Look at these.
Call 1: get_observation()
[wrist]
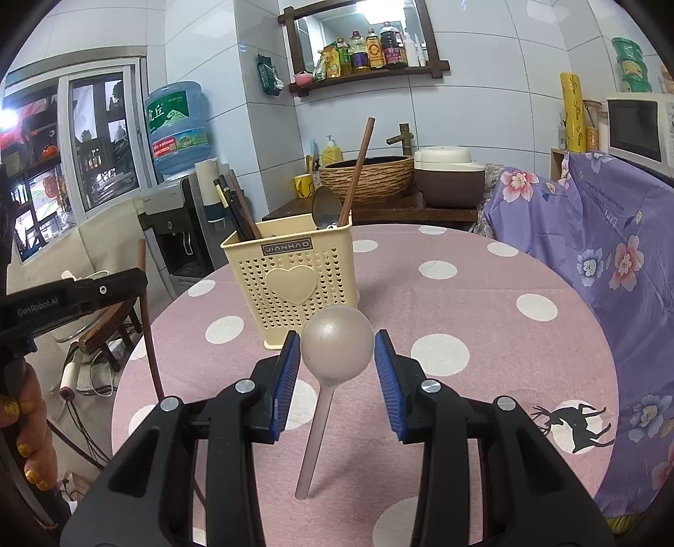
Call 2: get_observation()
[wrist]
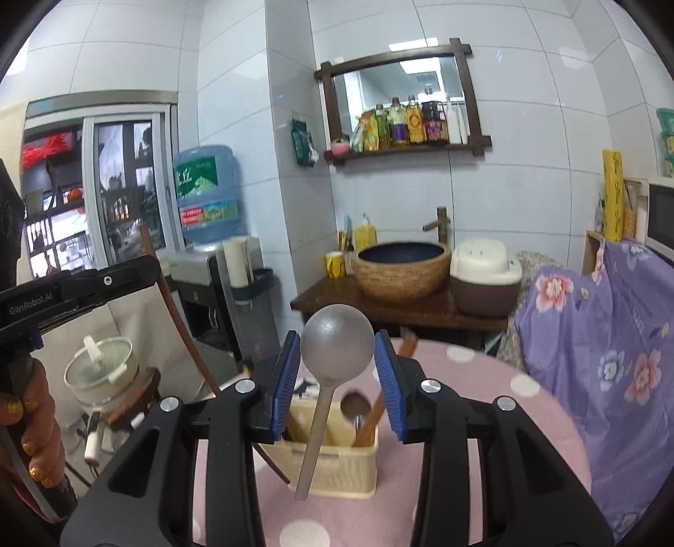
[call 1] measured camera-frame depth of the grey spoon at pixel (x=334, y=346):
4.7 inches
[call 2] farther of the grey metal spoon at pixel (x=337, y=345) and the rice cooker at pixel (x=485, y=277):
the rice cooker
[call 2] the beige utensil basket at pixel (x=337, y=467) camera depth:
9.4 inches
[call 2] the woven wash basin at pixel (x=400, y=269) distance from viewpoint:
31.7 inches
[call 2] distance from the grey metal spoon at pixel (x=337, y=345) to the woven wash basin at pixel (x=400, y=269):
28.1 inches
